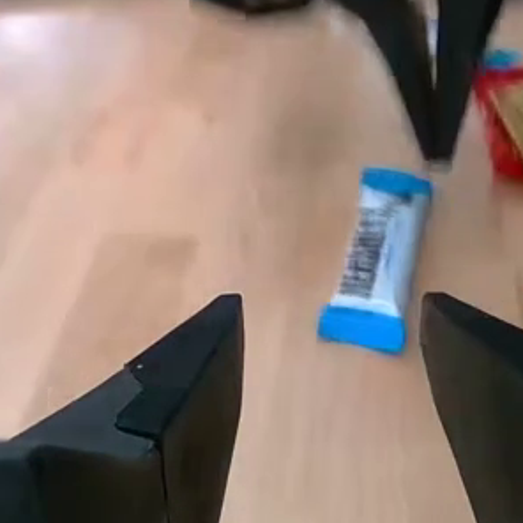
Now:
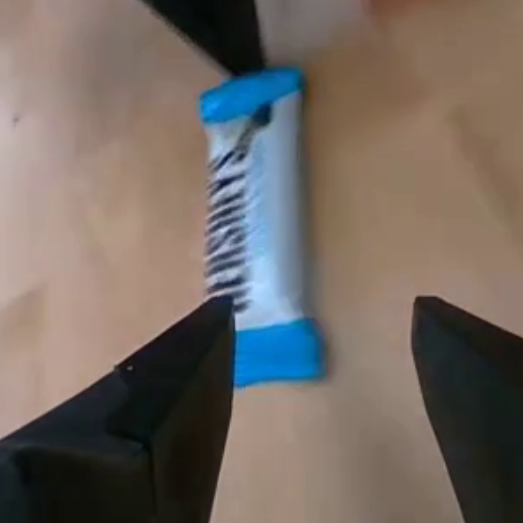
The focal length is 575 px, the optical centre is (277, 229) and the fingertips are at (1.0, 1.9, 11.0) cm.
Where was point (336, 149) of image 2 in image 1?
[438, 257]
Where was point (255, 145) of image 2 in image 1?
[397, 213]
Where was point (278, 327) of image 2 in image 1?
[383, 316]
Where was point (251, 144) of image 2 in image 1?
[395, 210]
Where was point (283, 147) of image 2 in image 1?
[412, 229]
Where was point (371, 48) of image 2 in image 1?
[485, 212]
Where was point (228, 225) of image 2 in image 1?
[368, 247]
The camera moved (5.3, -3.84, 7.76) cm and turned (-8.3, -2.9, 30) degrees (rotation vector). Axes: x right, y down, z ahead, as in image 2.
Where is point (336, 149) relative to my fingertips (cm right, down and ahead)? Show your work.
In image 1: (438, 257)
Lens distortion: small
Corrected for the turn = (438, 257) rotated by (8.3, 2.9, -30) degrees = (442, 82)
Shift in x = 442 - 336 = 106 px
Pixels from centre = 442 - 277 = 165 px
Depth = (focal length * move right - pixels from centre * move ahead) / shift = (575 * 5.3 - 165 * 7.76) / 106 = (3047.5 - 1280.4) / 106 = 1767.1 / 106 = 16.7 cm
Right of the camera = (x - centre x) * depth / focal length = (336 - 277) * 16.7 / 575 = 1.7 cm
Down from the camera = (y - centre y) * depth / focal length = (149 - 229) * 16.7 / 575 = -2.3 cm
Offset = (right, down, depth) - fingertips = (1.7, -2.3, 16.7) - (1.0, 1.9, 11.0) = (0.7, -4.2, 5.7) cm
Would the fingertips close on that exact spot? no
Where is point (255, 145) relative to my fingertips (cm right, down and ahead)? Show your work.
In image 1: (397, 213)
Lens distortion: small
Corrected for the turn = (397, 213) rotated by (8.3, 2.9, -30) degrees = (383, 64)
Shift in x = 383 - 255 = 128 px
Pixels from centre = 383 - 277 = 106 px
Depth = (focal length * move right - pixels from centre * move ahead) / shift = (575 * 5.3 - 106 * 7.76) / 128 = (3047.5 - 822.56) / 128 = 2224.94 / 128 = 17.4 cm
Right of the camera = (x - centre x) * depth / focal length = (255 - 277) * 17.4 / 575 = -0.7 cm
Down from the camera = (y - centre y) * depth / focal length = (145 - 229) * 17.4 / 575 = -2.5 cm
Offset = (right, down, depth) - fingertips = (-0.7, -2.5, 17.4) - (1.0, 1.9, 11.0) = (-1.7, -4.4, 6.4) cm
Would the fingertips close on that exact spot? no
